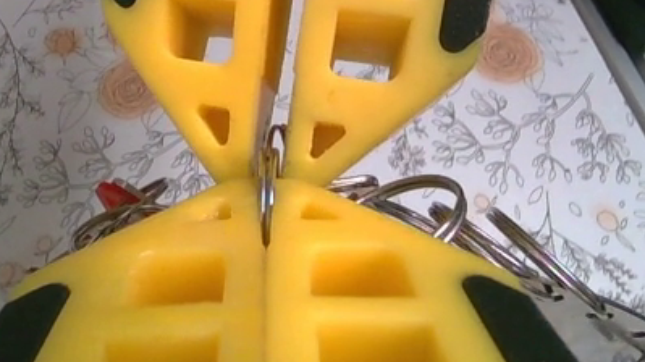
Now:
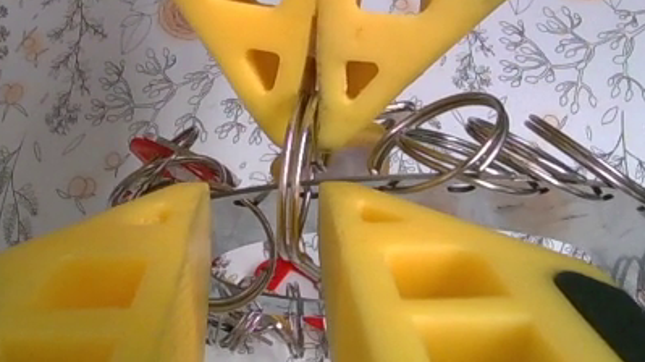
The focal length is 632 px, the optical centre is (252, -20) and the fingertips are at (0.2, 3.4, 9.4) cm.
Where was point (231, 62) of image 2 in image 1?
[185, 116]
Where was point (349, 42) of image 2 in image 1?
[321, 104]
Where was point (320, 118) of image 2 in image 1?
[284, 172]
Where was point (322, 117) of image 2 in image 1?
[285, 171]
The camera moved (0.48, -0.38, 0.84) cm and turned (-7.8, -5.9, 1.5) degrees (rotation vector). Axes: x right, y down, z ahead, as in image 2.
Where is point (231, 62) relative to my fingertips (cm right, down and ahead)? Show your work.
Match in image 1: (185, 116)
Lens distortion: small
Without the rotation = (185, 116) rotated by (7.8, 5.9, -1.5) degrees = (253, 28)
Disparity in y = 28 - 62 = -34 px
Pixels from centre = 28 - (-20) = 48 px
Depth = (focal length · move down - pixels from centre · move ahead) / disparity = (632 · (-0.38) - 48 · 0.84) / (-34) = (-240.16 - 40.32) / (-34) = -280.48 / (-34) = 8.2 cm
Right of the camera = (x - centre x) · depth / focal length = (231 - 252) · 8.2 / 632 = -0.3 cm
Down from the camera = (y - centre y) · depth / focal length = (62 - (-20)) · 8.2 / 632 = 1.1 cm
From the fingertips = (right, down, depth) - fingertips = (-0.3, 1.1, 8.2) - (0.2, 3.4, 9.4) = (-0.5, -2.3, -1.2) cm
Is that point where the fingertips would close? no
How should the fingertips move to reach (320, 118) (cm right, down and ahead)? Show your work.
Match in image 1: (284, 172)
Lens distortion: small
Without the rotation = (284, 172) rotated by (7.8, 5.9, -1.5) degrees = (352, 81)
Disparity in y = 81 - 118 = -37 px
Pixels from centre = 81 - (-20) = 101 px
Depth = (focal length · move down - pixels from centre · move ahead) / disparity = (632 · (-0.38) - 101 · 0.84) / (-37) = (-240.16 - 84.84) / (-37) = -325 / (-37) = 8.8 cm
Right of the camera = (x - centre x) · depth / focal length = (320 - 252) · 8.8 / 632 = 0.9 cm
Down from the camera = (y - centre y) · depth / focal length = (118 - (-20)) · 8.8 / 632 = 1.9 cm
From the fingertips = (right, down, depth) - fingertips = (0.9, 1.9, 8.8) - (0.2, 3.4, 9.4) = (0.7, -1.5, -0.6) cm
Is that point where the fingertips would close? maybe
